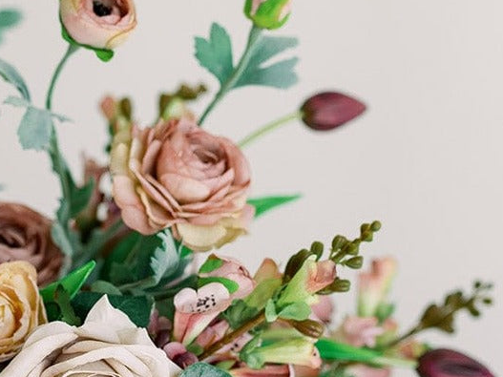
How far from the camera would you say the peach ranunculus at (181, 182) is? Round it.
3 feet.
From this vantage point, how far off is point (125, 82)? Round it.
5 feet.
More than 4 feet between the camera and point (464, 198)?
Yes.
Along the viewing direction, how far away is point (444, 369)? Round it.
4 feet.
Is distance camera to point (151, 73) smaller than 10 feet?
Yes.
